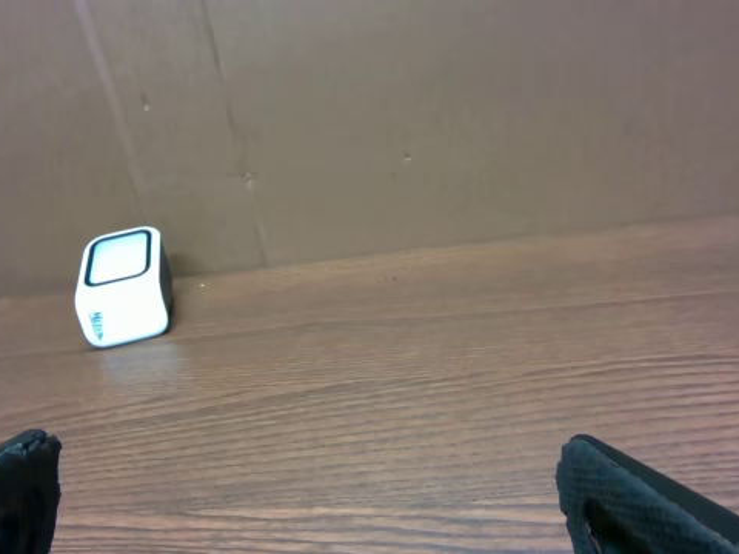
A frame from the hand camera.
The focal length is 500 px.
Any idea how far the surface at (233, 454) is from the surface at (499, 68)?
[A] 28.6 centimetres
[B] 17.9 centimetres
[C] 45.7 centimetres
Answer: C
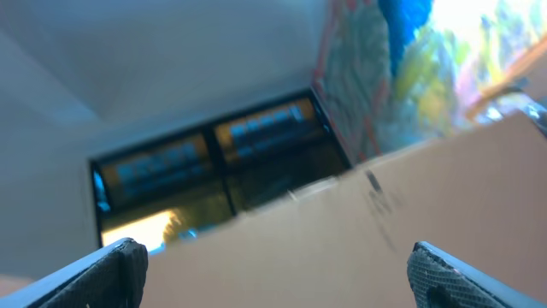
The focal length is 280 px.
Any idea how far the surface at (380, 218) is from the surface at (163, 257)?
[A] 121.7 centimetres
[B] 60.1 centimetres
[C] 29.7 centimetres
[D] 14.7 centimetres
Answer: B
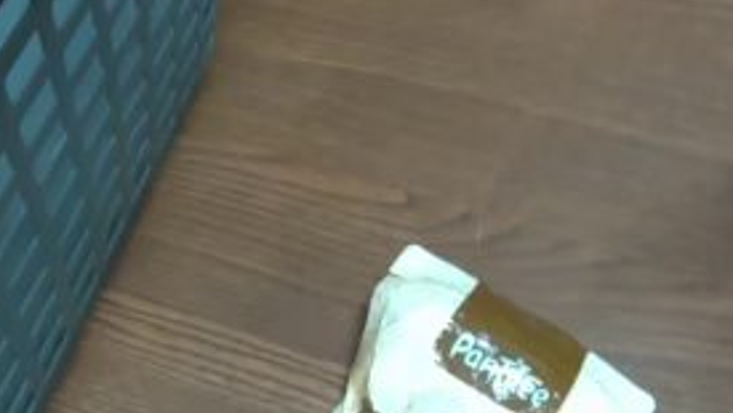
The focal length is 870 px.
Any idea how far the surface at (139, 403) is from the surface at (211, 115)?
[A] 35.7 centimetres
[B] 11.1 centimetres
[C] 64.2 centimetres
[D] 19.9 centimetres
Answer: D
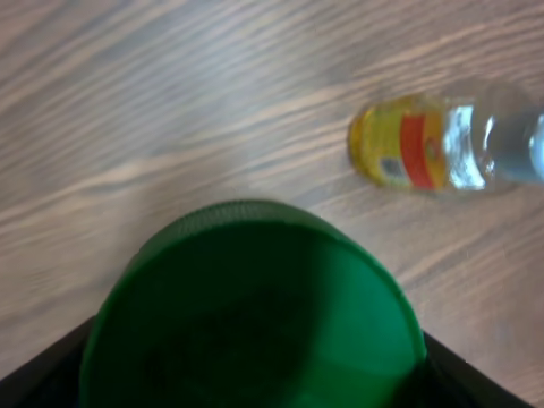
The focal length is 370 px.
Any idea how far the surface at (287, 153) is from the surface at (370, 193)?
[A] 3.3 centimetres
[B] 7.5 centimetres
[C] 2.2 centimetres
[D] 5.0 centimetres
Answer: B
